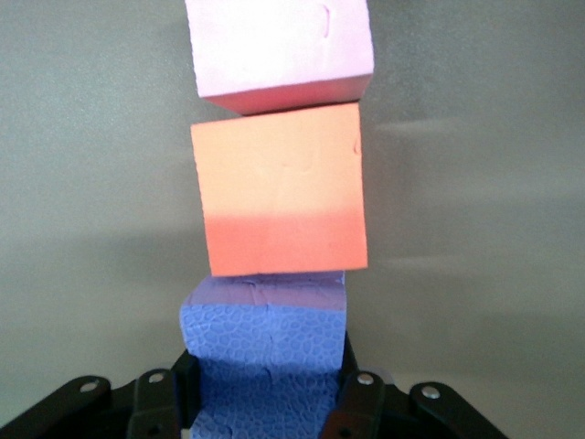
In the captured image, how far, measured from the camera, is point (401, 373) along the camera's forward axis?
0.201 metres

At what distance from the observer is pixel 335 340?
4.72 inches

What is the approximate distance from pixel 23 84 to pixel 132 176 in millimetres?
77

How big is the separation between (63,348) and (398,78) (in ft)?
0.830

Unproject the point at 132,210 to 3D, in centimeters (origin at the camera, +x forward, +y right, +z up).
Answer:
(20.0, -9.2, 0.7)

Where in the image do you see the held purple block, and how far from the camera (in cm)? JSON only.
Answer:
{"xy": [263, 366], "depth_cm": 12.4}

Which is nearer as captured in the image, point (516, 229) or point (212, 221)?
point (212, 221)

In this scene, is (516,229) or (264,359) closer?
(264,359)

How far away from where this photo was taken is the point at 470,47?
0.165 metres

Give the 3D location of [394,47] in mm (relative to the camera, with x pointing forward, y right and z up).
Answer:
(168, 47, 84)

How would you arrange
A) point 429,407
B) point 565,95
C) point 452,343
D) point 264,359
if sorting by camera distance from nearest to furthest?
point 429,407, point 264,359, point 565,95, point 452,343

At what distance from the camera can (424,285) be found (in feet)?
0.621

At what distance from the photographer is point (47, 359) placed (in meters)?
0.226

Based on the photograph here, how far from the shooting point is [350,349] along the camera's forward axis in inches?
5.43

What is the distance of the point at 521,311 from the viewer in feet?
0.611

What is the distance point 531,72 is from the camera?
0.164 metres

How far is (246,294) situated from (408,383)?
0.128 metres

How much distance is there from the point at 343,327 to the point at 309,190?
0.161ft
